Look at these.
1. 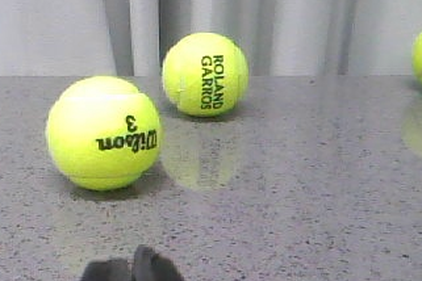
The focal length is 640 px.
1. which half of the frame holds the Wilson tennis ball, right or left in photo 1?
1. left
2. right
1. left
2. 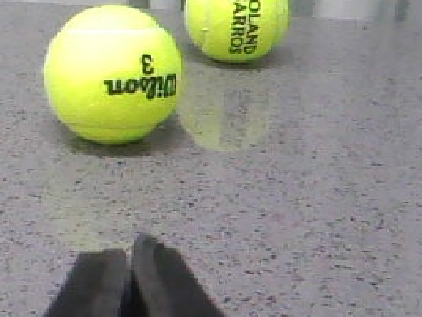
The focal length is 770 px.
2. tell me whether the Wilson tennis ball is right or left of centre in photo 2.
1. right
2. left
2. left
